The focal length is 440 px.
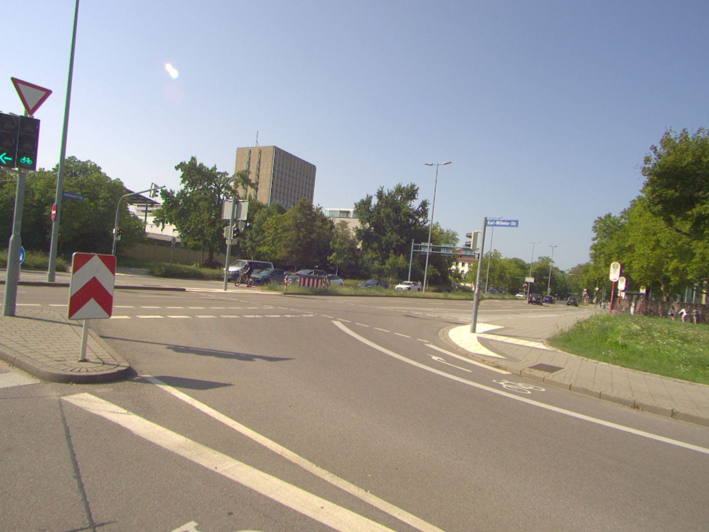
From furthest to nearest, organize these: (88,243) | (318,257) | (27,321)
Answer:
(318,257)
(88,243)
(27,321)

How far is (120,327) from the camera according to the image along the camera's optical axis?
8034 mm

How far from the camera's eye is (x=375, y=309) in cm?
1889

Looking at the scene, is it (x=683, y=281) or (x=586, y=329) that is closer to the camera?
(x=586, y=329)

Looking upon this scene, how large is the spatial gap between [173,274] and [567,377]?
1197 inches

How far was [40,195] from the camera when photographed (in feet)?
103

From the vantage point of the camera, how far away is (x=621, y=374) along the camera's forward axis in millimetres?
9594

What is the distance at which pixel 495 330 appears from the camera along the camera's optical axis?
48.9ft

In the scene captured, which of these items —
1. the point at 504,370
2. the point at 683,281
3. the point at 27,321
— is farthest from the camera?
the point at 683,281

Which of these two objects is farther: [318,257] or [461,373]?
[318,257]

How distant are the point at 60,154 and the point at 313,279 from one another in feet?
47.8

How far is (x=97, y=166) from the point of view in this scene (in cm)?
3731

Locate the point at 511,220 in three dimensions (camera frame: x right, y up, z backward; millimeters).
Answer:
(4733, 1324, -13491)

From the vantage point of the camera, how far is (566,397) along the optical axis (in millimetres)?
7526

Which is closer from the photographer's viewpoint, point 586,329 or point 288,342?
point 288,342

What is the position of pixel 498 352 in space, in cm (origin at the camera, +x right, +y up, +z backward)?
(358, -208, -1100)

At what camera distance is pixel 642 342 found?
545 inches

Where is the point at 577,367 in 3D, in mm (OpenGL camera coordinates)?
(4990, -2196, -9987)

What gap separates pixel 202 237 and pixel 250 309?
33334 millimetres

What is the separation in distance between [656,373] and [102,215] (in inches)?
1361

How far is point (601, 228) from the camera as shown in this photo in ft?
199

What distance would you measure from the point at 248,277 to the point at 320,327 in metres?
19.4

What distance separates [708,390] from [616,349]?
2941 millimetres
